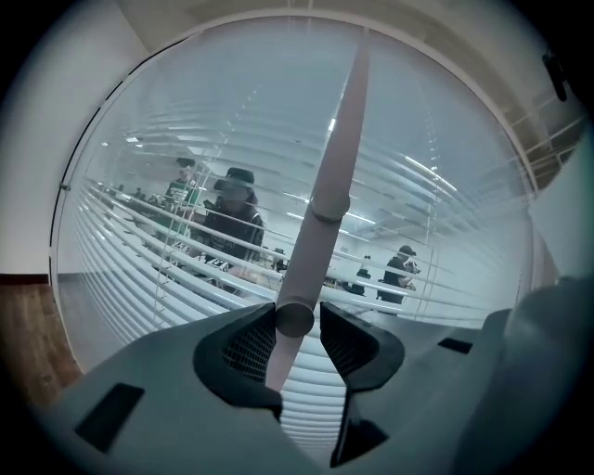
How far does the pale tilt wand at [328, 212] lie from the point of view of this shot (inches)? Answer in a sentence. The pale tilt wand at [328, 212] is at a depth of 4.0 in.
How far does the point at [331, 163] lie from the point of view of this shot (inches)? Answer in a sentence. The point at [331, 163] is at a depth of 4.2 in.
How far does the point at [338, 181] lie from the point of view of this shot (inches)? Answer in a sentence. The point at [338, 181] is at a depth of 4.1 in.
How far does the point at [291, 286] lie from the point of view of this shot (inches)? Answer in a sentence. The point at [291, 286] is at a depth of 4.1 in.
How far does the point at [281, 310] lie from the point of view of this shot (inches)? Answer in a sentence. The point at [281, 310] is at a depth of 3.8 in.
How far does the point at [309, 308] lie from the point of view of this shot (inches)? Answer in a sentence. The point at [309, 308] is at a depth of 3.8 in.
